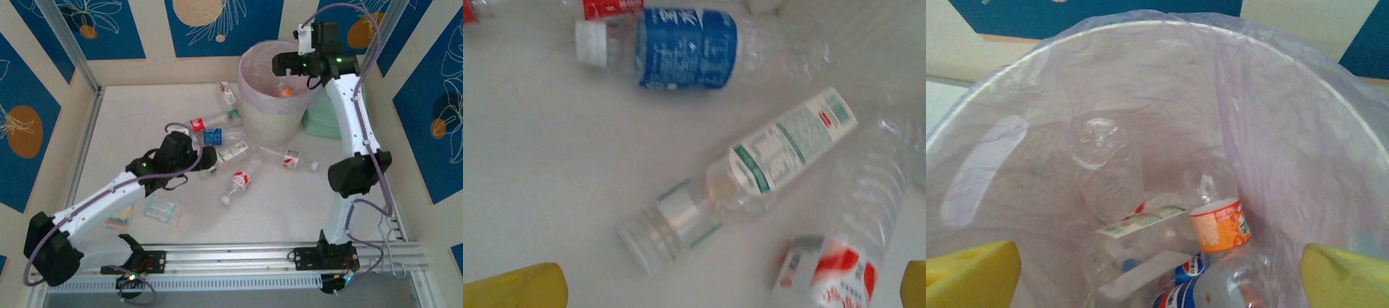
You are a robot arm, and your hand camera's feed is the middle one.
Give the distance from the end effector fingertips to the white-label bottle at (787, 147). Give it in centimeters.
15.6
